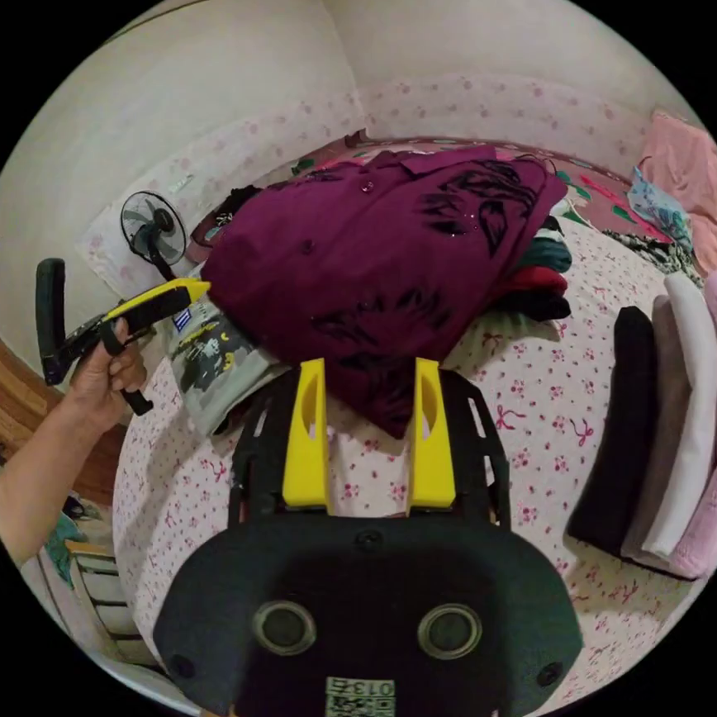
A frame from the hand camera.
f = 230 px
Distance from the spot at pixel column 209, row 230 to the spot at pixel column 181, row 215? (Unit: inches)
9.9 inches.

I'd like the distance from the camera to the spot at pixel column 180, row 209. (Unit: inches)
42.5 inches.

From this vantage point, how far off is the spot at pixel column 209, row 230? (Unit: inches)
47.4 inches.

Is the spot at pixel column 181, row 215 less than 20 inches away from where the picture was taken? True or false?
False.

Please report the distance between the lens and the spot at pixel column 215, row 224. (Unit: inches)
47.4 inches.

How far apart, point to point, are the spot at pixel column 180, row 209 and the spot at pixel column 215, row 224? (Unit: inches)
11.5 inches.

